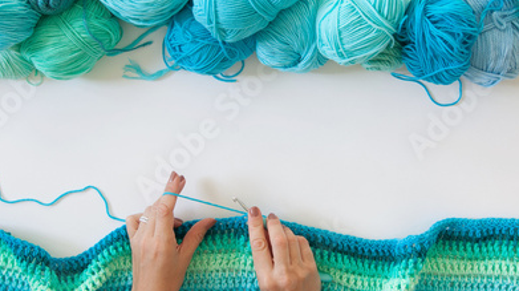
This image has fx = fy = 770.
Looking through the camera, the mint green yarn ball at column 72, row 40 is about 82 cm away.
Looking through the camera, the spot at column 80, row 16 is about 82 cm away.
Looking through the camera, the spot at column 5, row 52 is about 84 cm away.
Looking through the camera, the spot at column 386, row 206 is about 86 cm away.
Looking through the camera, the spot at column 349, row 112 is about 86 cm away.
